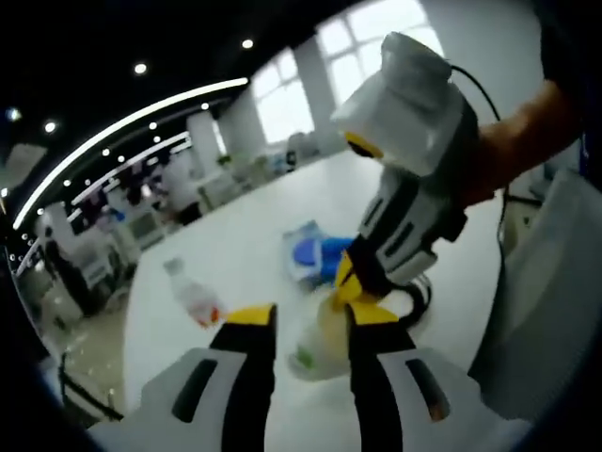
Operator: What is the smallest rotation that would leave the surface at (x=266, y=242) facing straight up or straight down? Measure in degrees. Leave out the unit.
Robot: 0
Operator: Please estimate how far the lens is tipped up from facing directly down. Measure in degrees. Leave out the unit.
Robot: 64
